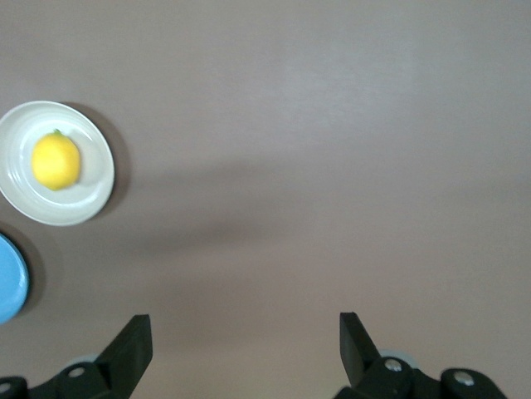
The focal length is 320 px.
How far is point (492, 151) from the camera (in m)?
0.51
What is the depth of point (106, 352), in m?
0.12
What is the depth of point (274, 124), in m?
0.51
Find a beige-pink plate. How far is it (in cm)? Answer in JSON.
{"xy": [93, 193], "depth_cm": 52.7}
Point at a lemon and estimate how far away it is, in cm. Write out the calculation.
Position in the image: (56, 162)
Edges: (37, 180), (74, 144)
Span in pixels = √((74 - 37)² + (180 - 144)²) = 52 px
Real span ≈ 7.5 cm
Distance = focal length × real span / span in pixels = 320 × 7.5 / 52 = 46.2 cm
